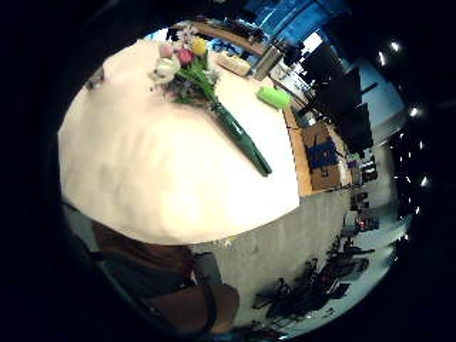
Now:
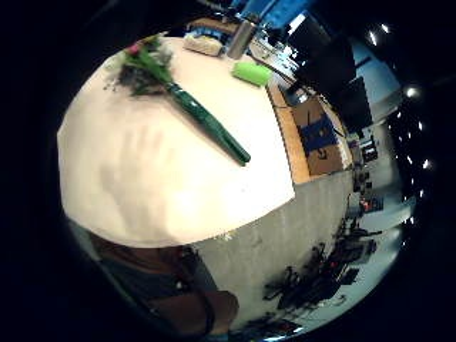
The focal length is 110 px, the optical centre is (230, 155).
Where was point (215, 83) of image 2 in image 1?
[245, 103]
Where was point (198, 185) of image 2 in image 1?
[232, 189]
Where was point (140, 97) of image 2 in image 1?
[182, 106]
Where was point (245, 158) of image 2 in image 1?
[267, 171]
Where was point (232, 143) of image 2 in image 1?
[260, 157]
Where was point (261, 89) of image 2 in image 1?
[278, 111]
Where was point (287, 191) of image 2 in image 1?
[292, 203]
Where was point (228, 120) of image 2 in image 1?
[255, 138]
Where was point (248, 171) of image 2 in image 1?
[267, 182]
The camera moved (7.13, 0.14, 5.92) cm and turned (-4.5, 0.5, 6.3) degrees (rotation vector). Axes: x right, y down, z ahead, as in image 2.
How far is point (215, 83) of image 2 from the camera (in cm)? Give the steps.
In image 1: (245, 103)
Lens distortion: too large to triangulate
Depth by eye ≈ 29.2 cm
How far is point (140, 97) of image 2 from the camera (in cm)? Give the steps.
In image 1: (182, 106)
Lens distortion: too large to triangulate
Depth by eye ≈ 19.1 cm
